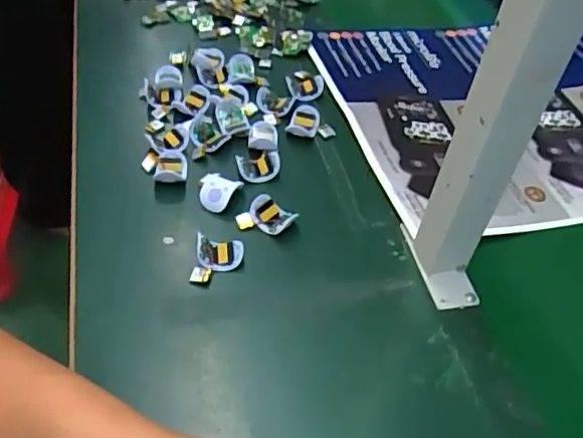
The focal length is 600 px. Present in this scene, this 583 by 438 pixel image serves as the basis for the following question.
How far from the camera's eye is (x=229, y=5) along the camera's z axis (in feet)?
2.715

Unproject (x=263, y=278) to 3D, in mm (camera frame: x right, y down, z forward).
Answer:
(-24, 53, 526)

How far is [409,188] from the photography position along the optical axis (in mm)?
607

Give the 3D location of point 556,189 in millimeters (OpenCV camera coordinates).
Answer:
(286, -32, 645)

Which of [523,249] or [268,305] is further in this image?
[523,249]

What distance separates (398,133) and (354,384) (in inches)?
12.52

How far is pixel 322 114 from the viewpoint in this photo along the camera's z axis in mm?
682

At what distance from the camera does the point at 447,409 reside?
45.3cm

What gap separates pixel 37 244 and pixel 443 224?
1.194 meters

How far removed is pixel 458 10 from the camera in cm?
111.5

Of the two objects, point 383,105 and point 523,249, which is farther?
point 383,105

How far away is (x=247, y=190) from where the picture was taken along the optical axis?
590 mm

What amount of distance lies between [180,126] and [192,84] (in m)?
0.085

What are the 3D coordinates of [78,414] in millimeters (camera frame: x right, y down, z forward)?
(-109, 100, 307)

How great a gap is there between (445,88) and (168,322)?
17.96 inches

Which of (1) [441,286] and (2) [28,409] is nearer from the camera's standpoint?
(2) [28,409]

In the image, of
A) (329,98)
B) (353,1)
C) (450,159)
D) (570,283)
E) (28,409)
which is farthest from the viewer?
(353,1)

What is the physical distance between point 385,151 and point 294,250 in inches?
6.56

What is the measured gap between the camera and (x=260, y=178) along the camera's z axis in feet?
1.965

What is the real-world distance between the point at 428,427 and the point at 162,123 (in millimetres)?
414

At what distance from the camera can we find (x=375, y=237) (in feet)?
1.847

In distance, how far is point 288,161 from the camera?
2.064 feet

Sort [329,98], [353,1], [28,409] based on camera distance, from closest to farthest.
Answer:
[28,409]
[329,98]
[353,1]
